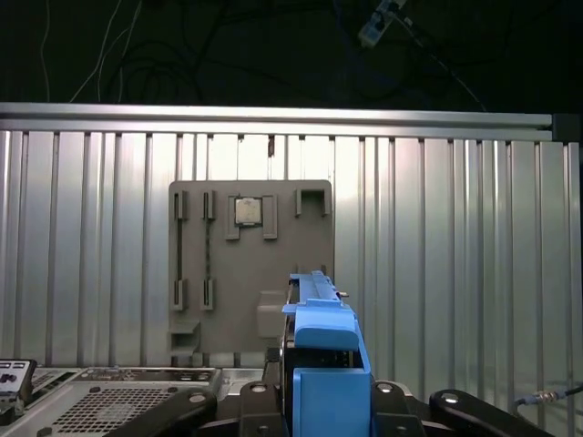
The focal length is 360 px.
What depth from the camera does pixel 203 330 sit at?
1.483 feet

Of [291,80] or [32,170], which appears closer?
[32,170]

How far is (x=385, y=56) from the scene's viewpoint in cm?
131.4

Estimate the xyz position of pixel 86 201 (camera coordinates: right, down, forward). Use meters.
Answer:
(-0.263, -0.028, 0.460)

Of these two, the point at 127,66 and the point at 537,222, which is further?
the point at 127,66

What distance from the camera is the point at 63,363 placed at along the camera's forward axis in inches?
17.86

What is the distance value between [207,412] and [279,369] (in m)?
0.03

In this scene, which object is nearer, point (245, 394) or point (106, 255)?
point (245, 394)

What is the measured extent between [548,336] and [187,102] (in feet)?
4.04

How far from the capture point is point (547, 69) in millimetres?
1328

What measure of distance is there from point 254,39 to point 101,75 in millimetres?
570

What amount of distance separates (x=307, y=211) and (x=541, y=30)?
4.750ft

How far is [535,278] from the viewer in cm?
47.4

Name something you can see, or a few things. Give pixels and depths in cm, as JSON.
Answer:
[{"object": "disk", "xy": [323, 365], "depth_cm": 11.1}, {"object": "ribbed aluminium bench", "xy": [455, 237], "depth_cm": 47.4}]

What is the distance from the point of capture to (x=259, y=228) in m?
0.46

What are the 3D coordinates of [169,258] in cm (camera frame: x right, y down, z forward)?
(-15.2, 4.3, 45.1)

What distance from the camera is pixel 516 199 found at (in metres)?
0.48

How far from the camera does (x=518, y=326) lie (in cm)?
47.0
